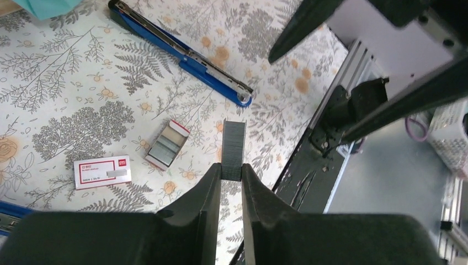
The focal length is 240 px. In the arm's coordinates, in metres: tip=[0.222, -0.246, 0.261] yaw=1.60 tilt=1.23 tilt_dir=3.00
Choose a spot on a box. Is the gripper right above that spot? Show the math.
Box: at (104, 171)
Where the gripper would land: (162, 193)
Offset right in the picture ≈ -0.083 m
Offset up in the picture ≈ 0.025 m
Picture right, in the arm's axes = (cos(yaw), sin(yaw)) = (cos(1.60), sin(1.60)) = (-0.029, 1.000)
Picture up, in the arm's axes = (-sin(yaw), cos(yaw)) = (-1.000, -0.029)
Move = offset right * picture right + offset up * picture up = -0.083 * (-0.029, 1.000) + 0.025 * (-1.000, -0.029) = (-0.023, -0.084) m
Target = tip + move = (0.222, -0.246) + (-0.023, -0.084) = (0.199, -0.330) m
Length of the move = sqrt((-0.023)^2 + (-0.084)^2) = 0.087 m
Lined up (within 0.02 m)? 0.087 >= 0.02, so no
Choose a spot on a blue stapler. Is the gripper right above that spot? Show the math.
Blue stapler: at (193, 63)
Where the gripper would land: (162, 193)
Offset right in the picture ≈ 0.028 m
Offset up in the picture ≈ 0.222 m
Picture right, in the arm's axes = (cos(yaw), sin(yaw)) = (cos(1.60), sin(1.60)) = (-0.029, 1.000)
Picture up, in the arm's axes = (-sin(yaw), cos(yaw)) = (-1.000, -0.029)
Move = offset right * picture right + offset up * picture up = 0.028 * (-0.029, 1.000) + 0.222 * (-1.000, -0.029) = (-0.223, 0.022) m
Target = tip + move = (0.222, -0.246) + (-0.223, 0.022) = (-0.001, -0.224) m
Length of the move = sqrt((-0.223)^2 + 0.022^2) = 0.224 m
Lined up (within 0.02 m)? 0.224 >= 0.02, so no
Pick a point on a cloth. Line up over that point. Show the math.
Cloth: at (95, 89)
Where the gripper would land: (162, 193)
Offset right in the picture ≈ -0.115 m
Offset up in the picture ≈ 0.147 m
Picture right, in the arm's axes = (cos(yaw), sin(yaw)) = (cos(1.60), sin(1.60)) = (-0.029, 1.000)
Picture up, in the arm's axes = (-sin(yaw), cos(yaw)) = (-1.000, -0.029)
Move = offset right * picture right + offset up * picture up = -0.115 * (-0.029, 1.000) + 0.147 * (-1.000, -0.029) = (-0.144, -0.119) m
Target = tip + move = (0.222, -0.246) + (-0.144, -0.119) = (0.078, -0.365) m
Length of the move = sqrt((-0.144)^2 + (-0.119)^2) = 0.187 m
Lined up before moving (within 0.02 m)? 0.187 >= 0.02, so no
